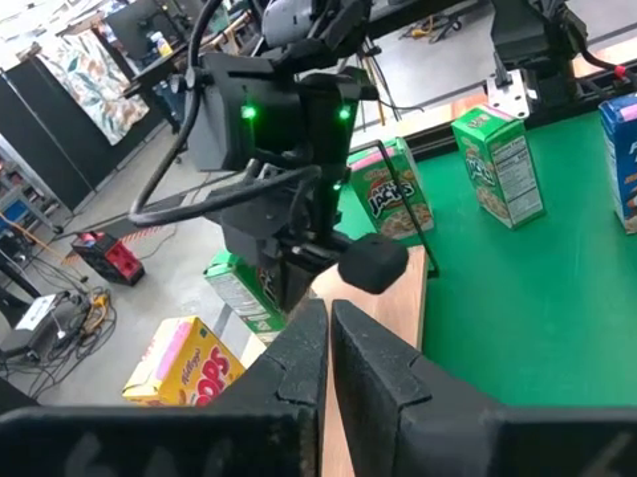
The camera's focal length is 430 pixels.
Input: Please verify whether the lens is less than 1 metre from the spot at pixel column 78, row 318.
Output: No
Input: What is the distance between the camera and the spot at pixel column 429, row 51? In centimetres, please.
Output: It's about 357.9 centimetres away.
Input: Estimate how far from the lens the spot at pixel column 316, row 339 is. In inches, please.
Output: That's 3.2 inches.
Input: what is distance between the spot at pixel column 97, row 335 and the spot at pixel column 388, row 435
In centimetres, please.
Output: About 295.3 centimetres apart.
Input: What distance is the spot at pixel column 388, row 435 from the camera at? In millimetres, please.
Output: It's 62 millimetres away.
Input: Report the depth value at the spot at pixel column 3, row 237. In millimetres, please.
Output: It's about 3410 millimetres away.
